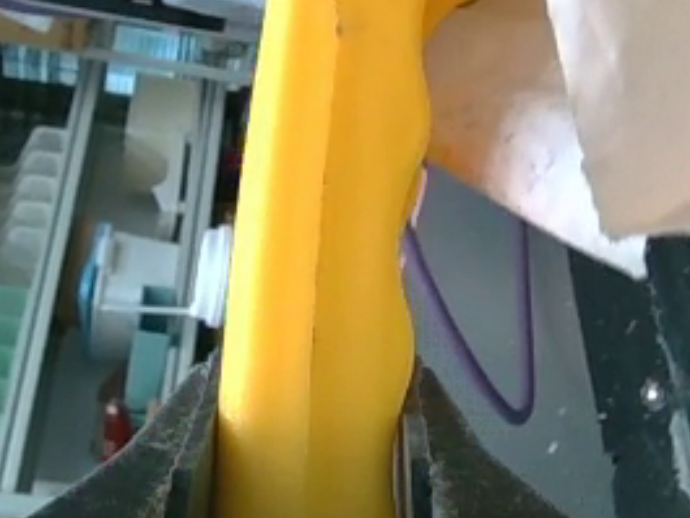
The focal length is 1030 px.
Q: Do you think the point at (391, 352) or the point at (134, 378) is closer to the camera?
A: The point at (391, 352).
Q: Pick the farther one: the point at (311, 389) or the point at (144, 363).
A: The point at (144, 363).
Q: If I drew a straight line from the point at (144, 363) to the point at (87, 126), how long would it be? I need it in meters.
A: Around 0.77 m.
Q: Distance from the point at (311, 389) to the point at (134, 378)? I need it in meters.
A: Around 2.17 m.
Q: Does the point at (89, 170) lie beyond 5 m of the camera?
A: No.
Q: Tell me if the point at (329, 40) is nearer to the camera than 0.05 m.
A: No.
Q: Could you estimate how far the point at (87, 126) is from the camera? I need it in meters.
A: Around 2.69 m.
